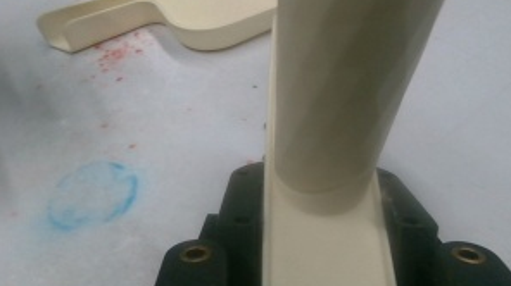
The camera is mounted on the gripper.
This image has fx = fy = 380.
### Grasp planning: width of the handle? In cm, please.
Roughly 3.1 centimetres

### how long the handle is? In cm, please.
Roughly 8.6 centimetres

